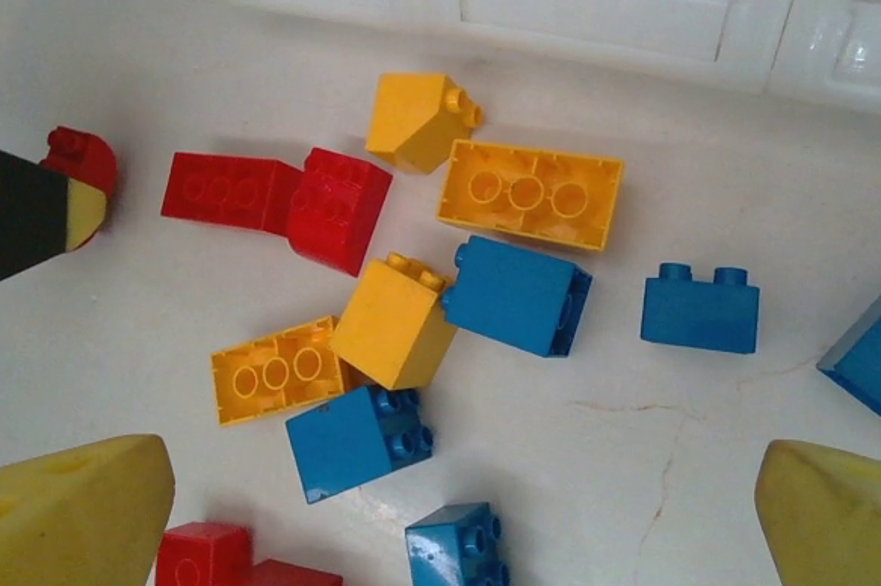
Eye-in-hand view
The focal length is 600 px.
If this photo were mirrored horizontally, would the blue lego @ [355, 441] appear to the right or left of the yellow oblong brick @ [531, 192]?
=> Right
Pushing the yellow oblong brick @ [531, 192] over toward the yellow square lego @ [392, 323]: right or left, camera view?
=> Left
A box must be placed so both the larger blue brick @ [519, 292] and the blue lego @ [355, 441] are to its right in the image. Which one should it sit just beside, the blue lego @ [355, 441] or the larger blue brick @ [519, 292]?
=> The blue lego
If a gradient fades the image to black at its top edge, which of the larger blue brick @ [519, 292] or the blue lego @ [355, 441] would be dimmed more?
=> The larger blue brick
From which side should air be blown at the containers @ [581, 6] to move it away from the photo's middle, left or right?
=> Left
